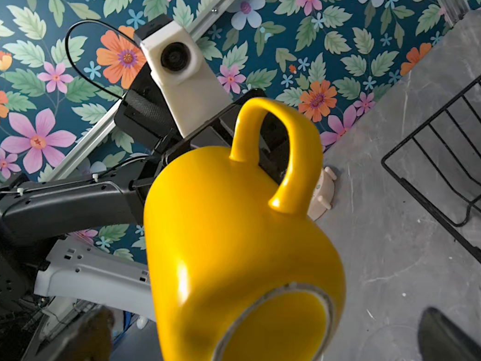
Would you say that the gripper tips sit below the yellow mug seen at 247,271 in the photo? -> Yes.
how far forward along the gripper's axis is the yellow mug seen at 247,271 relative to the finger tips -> About 1.3 centimeters.
